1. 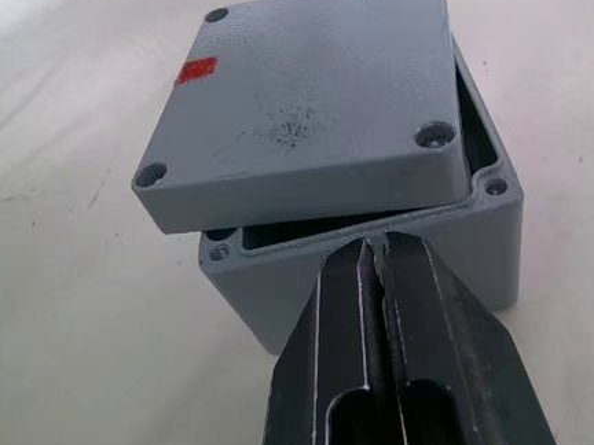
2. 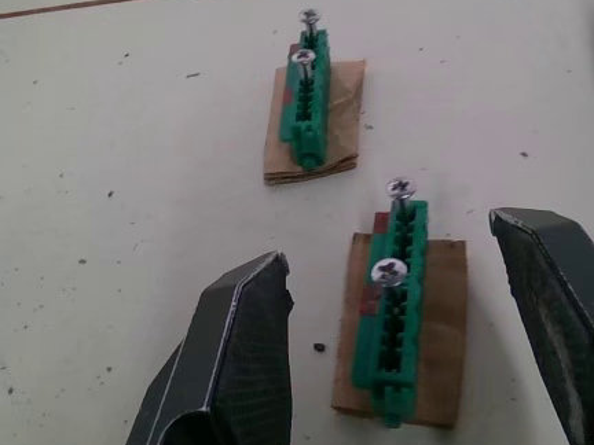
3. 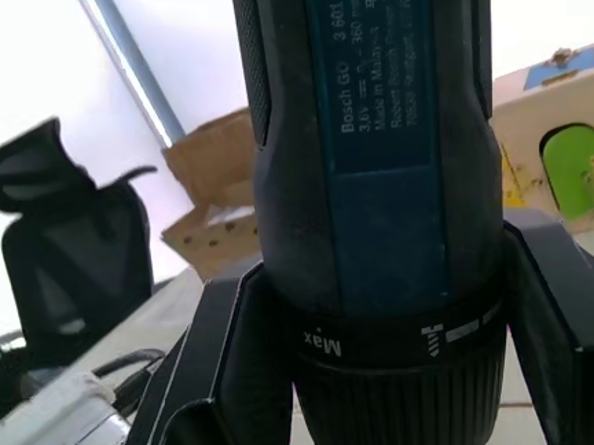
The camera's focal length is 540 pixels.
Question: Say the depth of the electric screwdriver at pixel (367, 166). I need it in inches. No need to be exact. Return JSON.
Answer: {"answer_in": 3}

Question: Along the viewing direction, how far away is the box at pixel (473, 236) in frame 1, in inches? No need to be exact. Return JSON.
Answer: {"answer_in": 4}

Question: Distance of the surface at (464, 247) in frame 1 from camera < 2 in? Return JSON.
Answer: {"answer": false}

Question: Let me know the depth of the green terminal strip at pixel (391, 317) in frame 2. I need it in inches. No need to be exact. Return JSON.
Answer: {"answer_in": 4}

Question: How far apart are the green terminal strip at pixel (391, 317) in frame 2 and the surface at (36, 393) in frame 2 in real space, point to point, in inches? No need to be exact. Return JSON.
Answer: {"answer_in": 3}

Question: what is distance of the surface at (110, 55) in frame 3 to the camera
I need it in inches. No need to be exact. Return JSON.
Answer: {"answer_in": 45}

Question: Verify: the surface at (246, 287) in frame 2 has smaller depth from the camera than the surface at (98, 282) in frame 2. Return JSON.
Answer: {"answer": true}

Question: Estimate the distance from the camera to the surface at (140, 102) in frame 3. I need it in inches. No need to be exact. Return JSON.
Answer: {"answer_in": 45}

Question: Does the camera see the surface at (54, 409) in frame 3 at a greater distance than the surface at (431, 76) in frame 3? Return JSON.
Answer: {"answer": true}

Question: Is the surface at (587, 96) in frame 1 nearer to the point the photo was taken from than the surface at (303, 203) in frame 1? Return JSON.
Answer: {"answer": false}

